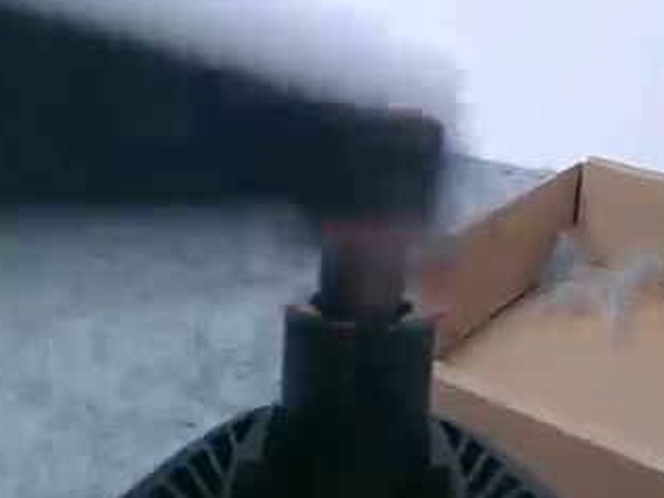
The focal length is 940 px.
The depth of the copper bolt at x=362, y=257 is 10.9 cm.
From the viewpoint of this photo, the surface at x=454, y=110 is 49.1 cm away.
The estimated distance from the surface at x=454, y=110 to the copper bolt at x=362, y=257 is 39.3 cm.
